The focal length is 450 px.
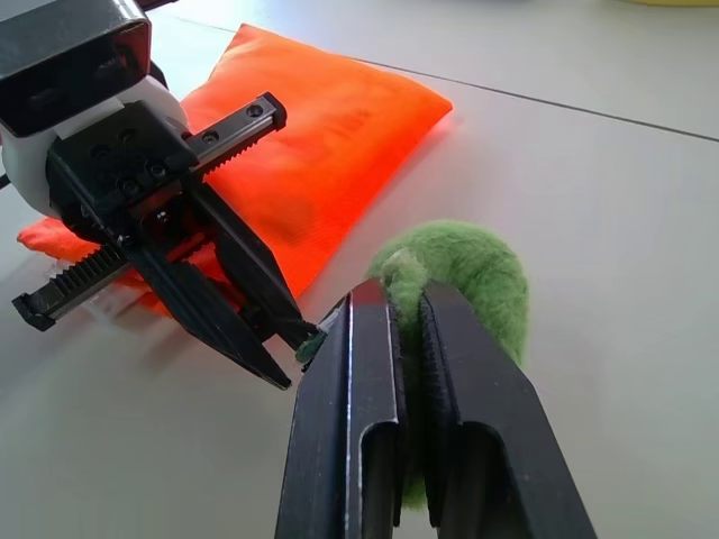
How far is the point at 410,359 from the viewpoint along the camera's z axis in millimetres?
78

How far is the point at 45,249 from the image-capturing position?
211mm

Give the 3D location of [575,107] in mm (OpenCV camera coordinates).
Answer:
(133, -97, 264)

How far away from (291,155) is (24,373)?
0.16 m

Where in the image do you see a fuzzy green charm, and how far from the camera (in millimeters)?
(467, 281), 106 millimeters

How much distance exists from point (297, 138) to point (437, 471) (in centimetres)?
20.4

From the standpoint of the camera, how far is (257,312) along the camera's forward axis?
14.7cm

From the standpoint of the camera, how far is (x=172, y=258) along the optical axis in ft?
0.48

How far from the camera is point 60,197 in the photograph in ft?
0.47

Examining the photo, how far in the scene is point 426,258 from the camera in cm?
10.5

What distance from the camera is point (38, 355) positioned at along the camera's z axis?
0.21m

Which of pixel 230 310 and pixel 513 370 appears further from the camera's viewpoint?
pixel 230 310

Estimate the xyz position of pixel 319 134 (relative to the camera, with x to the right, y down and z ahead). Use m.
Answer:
(-0.018, -0.073, 0.241)

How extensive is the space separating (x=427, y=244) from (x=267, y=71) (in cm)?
22.4

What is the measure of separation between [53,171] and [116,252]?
0.03 m

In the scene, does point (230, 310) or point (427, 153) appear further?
point (427, 153)

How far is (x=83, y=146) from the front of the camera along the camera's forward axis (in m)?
0.13

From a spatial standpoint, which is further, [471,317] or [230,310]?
[230,310]
